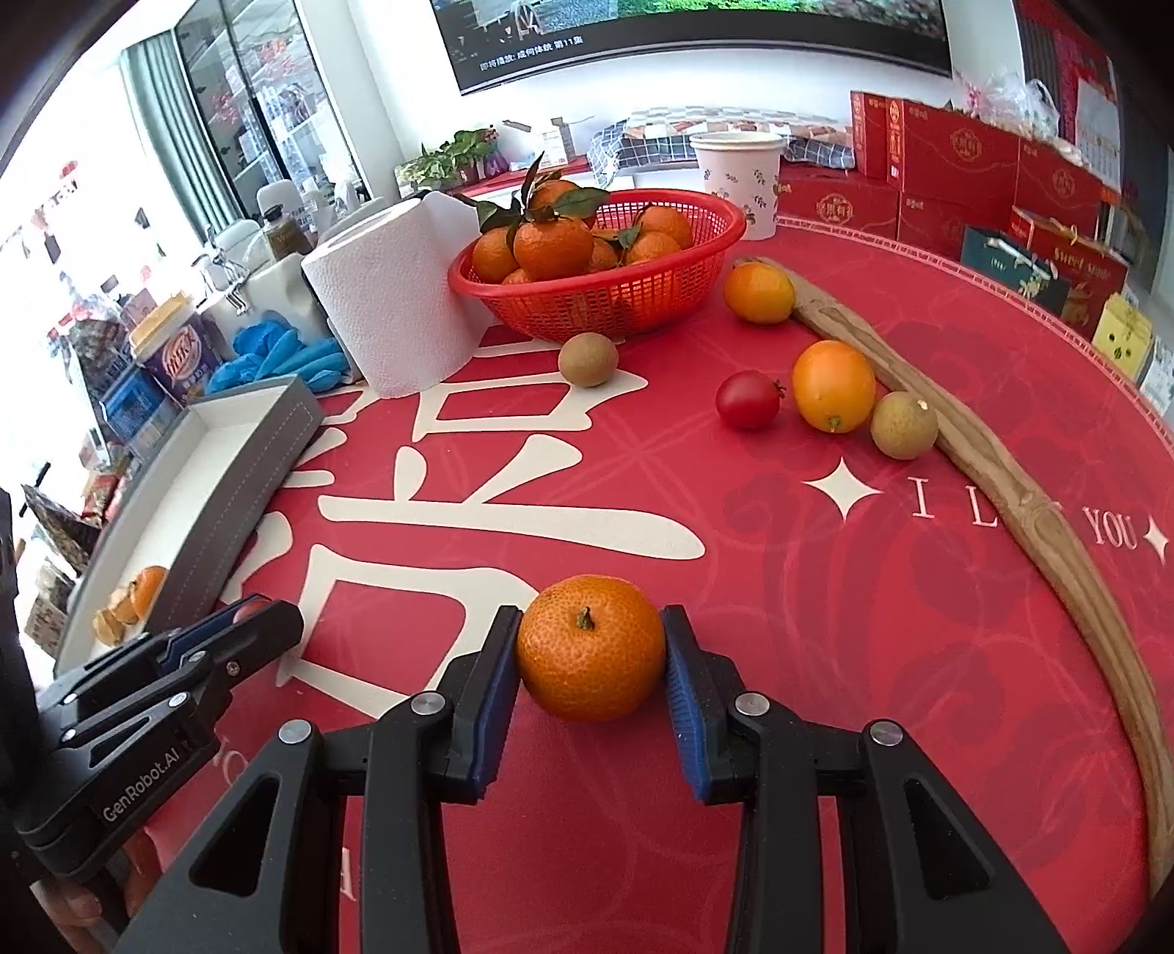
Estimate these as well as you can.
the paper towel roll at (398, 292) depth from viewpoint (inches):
7.8
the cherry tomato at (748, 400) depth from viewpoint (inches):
6.2
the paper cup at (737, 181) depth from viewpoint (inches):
9.9
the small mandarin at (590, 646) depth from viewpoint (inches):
3.7
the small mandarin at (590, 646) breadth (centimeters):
3.4
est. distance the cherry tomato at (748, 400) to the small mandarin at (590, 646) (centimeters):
11.0
